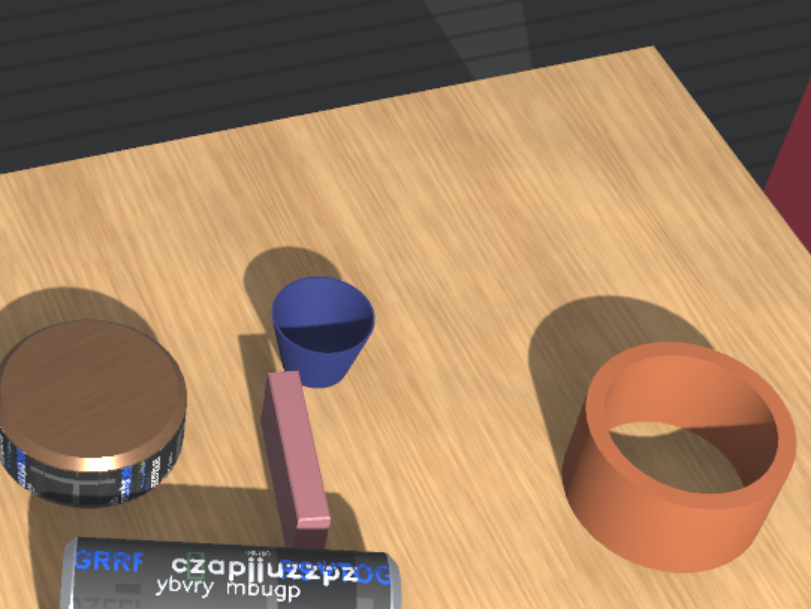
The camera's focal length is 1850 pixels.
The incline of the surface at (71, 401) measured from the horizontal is 0°.
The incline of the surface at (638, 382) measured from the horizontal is 90°.
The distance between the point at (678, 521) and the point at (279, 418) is 174 millimeters.
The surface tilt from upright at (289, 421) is 90°.
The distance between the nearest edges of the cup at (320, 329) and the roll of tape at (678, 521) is 99 millimeters.
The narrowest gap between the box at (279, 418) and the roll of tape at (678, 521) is 117 millimeters.
